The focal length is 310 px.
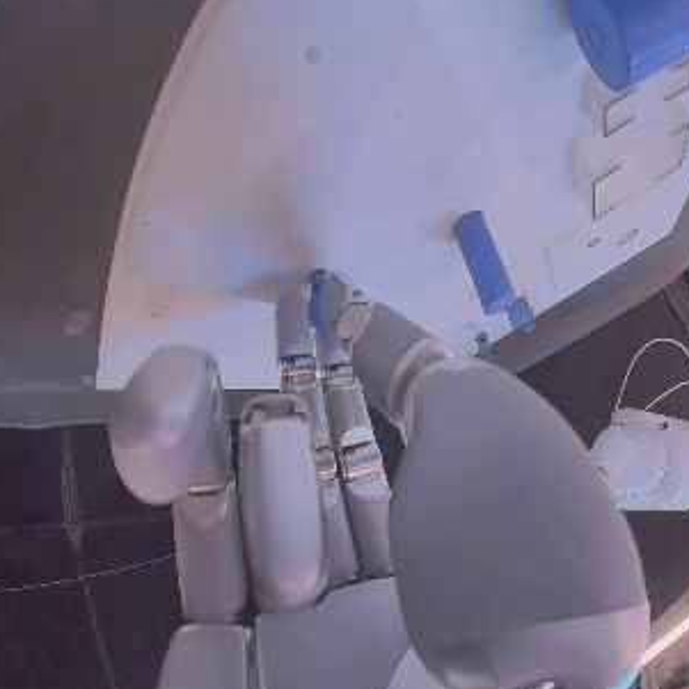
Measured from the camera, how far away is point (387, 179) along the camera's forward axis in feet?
0.39

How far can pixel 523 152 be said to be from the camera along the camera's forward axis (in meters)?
0.12

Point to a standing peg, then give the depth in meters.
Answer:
[481,262], 0.124 meters

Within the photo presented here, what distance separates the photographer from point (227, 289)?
14.3cm

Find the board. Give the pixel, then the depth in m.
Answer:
(335, 74), 0.081 m

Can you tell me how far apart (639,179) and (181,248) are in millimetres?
227

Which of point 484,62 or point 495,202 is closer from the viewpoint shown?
point 484,62

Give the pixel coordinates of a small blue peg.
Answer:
(317,287)

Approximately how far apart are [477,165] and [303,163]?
0.08m

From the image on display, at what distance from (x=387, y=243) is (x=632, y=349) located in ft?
2.51

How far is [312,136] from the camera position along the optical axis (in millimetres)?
96

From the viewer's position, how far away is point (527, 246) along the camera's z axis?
0.607 ft

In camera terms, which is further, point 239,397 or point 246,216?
point 239,397

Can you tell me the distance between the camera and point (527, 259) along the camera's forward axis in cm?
19.8

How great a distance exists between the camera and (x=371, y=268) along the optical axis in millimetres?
167

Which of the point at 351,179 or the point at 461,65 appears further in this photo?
the point at 351,179

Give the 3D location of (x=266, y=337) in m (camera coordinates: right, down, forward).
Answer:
(-0.050, -0.004, 0.197)

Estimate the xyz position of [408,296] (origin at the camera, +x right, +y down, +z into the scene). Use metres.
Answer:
(0.042, -0.026, 0.202)

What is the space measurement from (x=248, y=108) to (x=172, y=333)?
11.4 centimetres

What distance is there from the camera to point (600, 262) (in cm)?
23.2
